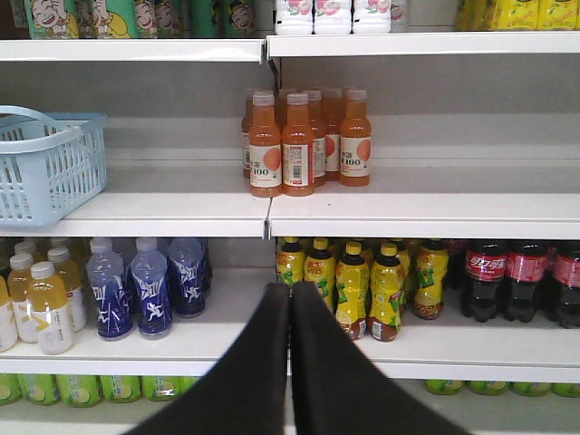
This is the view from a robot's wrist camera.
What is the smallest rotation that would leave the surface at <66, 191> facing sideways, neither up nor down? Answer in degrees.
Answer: 5
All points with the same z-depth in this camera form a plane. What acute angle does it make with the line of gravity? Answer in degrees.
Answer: 24
